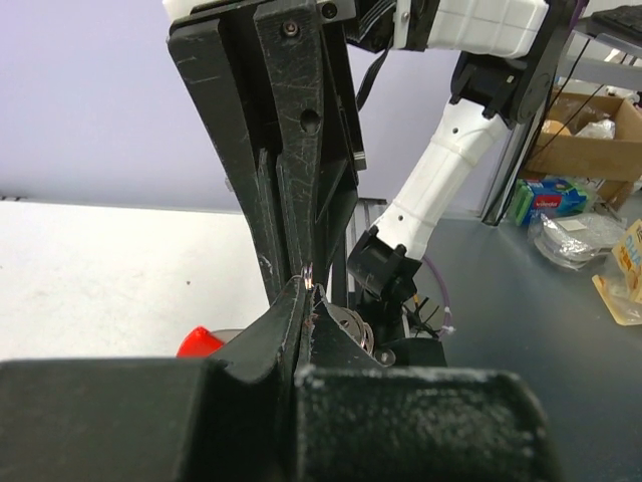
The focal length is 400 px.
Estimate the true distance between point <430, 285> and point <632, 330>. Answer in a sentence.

Taking depth into account, point <430, 285> and point <632, 330> are 31.2 cm apart.

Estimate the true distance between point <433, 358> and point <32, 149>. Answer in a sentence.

Taking depth into account, point <433, 358> and point <32, 149> are 83.9 cm apart.

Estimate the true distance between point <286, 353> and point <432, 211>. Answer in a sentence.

Taking depth into account, point <286, 353> and point <432, 211> are 43.1 cm apart.

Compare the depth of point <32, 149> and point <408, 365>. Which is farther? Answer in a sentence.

Checking point <32, 149> against point <408, 365>, the farther from the camera turns out to be point <32, 149>.

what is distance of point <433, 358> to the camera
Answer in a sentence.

The camera sees point <433, 358> at a depth of 55.0 cm.

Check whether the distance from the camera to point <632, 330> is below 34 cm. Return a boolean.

False

